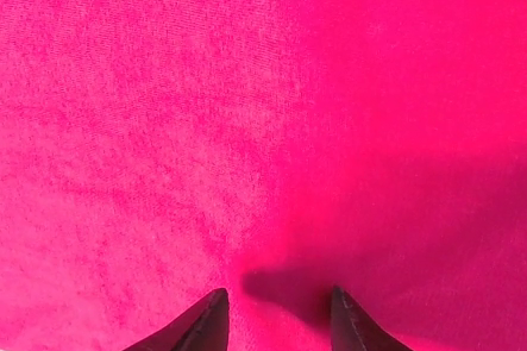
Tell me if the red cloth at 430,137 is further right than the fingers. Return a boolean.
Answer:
True
